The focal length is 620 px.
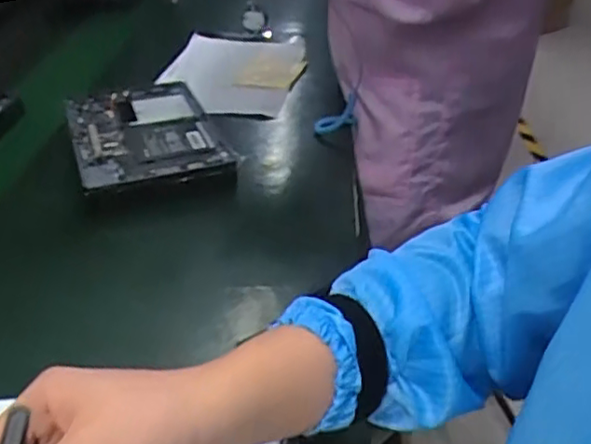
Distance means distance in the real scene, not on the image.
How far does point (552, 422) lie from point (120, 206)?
47.2cm

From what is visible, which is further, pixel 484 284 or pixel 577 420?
pixel 484 284

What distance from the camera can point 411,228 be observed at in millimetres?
893

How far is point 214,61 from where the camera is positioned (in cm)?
94.6

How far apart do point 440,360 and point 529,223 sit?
9.0cm

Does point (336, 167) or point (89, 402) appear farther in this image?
point (336, 167)

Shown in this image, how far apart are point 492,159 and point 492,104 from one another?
109 mm

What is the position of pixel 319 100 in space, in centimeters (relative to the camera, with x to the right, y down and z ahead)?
(3.5, -17.9, 91.1)

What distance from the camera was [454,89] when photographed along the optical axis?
2.623 ft

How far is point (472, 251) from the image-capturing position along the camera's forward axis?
0.39 m

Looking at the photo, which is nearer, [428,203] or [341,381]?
[341,381]

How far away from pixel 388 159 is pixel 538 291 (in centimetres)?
52.6

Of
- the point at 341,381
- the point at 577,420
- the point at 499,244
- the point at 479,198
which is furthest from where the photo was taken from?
the point at 479,198

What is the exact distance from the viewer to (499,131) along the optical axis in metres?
0.88

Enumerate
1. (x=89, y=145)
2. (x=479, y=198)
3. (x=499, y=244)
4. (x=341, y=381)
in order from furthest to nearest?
(x=479, y=198), (x=89, y=145), (x=499, y=244), (x=341, y=381)

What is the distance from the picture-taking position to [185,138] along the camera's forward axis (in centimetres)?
71.3

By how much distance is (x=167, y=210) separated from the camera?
26.27 inches

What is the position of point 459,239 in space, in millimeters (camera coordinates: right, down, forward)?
(102, 11, 386)

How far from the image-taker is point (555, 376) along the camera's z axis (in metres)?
0.29

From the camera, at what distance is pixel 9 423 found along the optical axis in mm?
287

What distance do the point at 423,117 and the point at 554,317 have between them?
52.4cm

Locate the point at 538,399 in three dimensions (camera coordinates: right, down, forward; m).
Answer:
(0.119, 0.087, 0.303)

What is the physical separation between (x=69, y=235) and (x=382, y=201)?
43.7 centimetres
